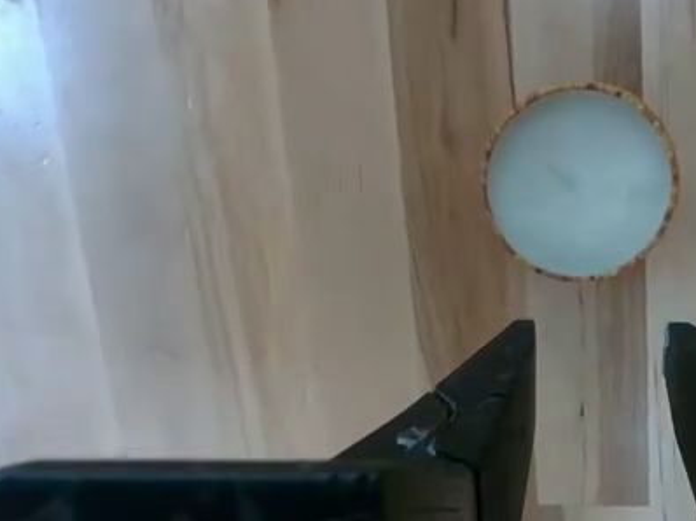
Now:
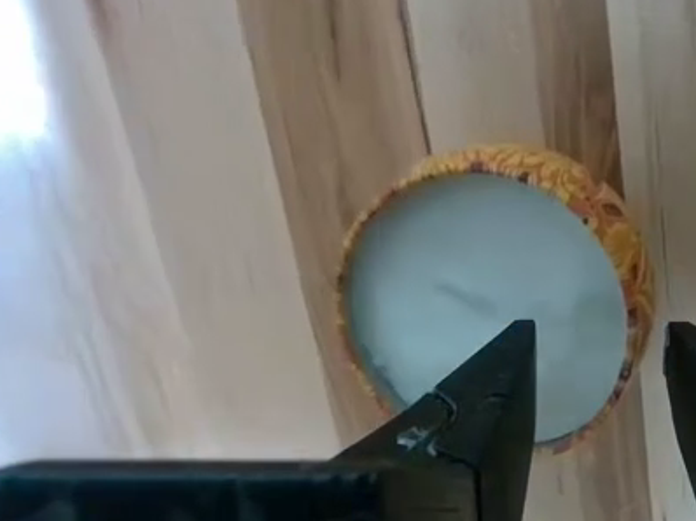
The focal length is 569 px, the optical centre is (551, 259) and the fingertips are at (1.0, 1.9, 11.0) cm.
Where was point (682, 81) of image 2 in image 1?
[684, 56]
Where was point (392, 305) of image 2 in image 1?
[513, 187]
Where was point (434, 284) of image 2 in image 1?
[545, 166]
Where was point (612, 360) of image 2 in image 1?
[652, 224]
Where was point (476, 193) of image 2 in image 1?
[586, 105]
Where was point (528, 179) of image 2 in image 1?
[621, 95]
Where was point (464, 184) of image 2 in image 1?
[579, 98]
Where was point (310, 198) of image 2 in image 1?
[419, 122]
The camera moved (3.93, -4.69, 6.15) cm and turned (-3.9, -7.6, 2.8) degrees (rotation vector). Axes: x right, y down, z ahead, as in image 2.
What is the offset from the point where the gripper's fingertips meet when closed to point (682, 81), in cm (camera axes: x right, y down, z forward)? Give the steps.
Same point in image 1: (684, 56)
Lens distortion: small
With the camera's turn undone = (684, 56) rotated by (3.9, 7.6, -2.8) degrees = (760, -7)
Shift in y = -7 - 81 = -88 px
Pixels from centre = -7 - 259 = -266 px
Depth = (focal length * move down - pixels from centre * move ahead) / shift = (569 * (-4.69) - (-266) * 6.15) / (-88) = (-2668.61 - (-1635.9)) / (-88) = -1032.71 / (-88) = 11.7 cm
Right of the camera = (x - centre x) * depth / focal length = (682 - 551) * 11.7 / 569 = 2.7 cm
Down from the camera = (y - centre y) * depth / focal length = (81 - 259) * 11.7 / 569 = -3.7 cm
Offset = (right, down, depth) - fingertips = (2.7, -3.7, 11.7) - (1.0, 1.9, 11.0) = (1.7, -5.6, 0.7) cm
Is that point where the fingertips would close? no
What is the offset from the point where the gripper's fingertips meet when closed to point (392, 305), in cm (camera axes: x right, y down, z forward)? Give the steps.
Same point in image 1: (513, 187)
Lens distortion: small
With the camera's turn undone = (513, 187) rotated by (3.9, 7.6, -2.8) degrees = (584, 147)
Shift in x = 584 - 392 = 192 px
Pixels from centre = 584 - 551 = 33 px
Depth = (focal length * move right - pixels from centre * move ahead) / shift = (569 * 3.93 - 33 * 6.15) / 192 = (2236.17 - 202.95) / 192 = 2033.22 / 192 = 10.6 cm
Right of the camera = (x - centre x) * depth / focal length = (392 - 551) * 10.6 / 569 = -3.0 cm
Down from the camera = (y - centre y) * depth / focal length = (305 - 259) * 10.6 / 569 = 0.9 cm
Offset = (right, down, depth) - fingertips = (-3.0, 0.9, 10.6) - (1.0, 1.9, 11.0) = (-4.0, -1.0, -0.4) cm
Is that point where the fingertips would close? maybe
